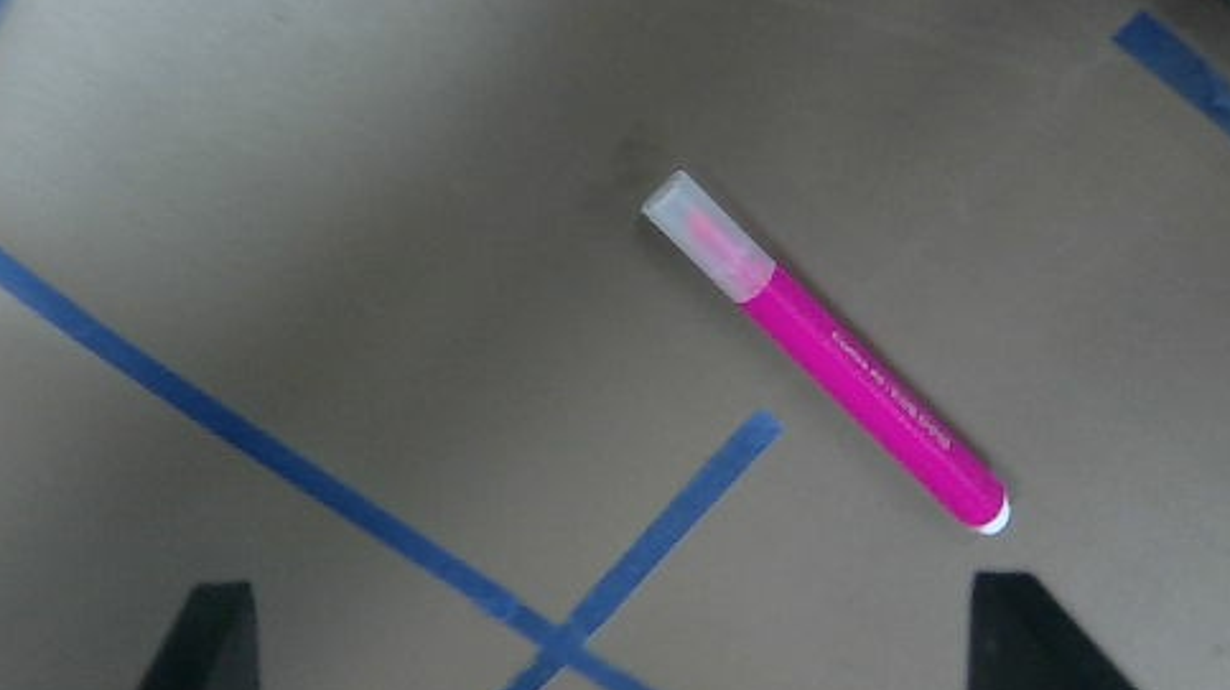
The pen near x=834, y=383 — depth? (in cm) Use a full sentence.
From the lens, the pen near x=834, y=383 is about 31.8 centimeters away.

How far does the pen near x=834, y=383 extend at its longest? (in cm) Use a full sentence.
The longest side of the pen near x=834, y=383 is approximately 13.7 centimeters.

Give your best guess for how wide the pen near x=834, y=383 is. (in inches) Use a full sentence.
For the pen near x=834, y=383, the width is 0.7 inches.

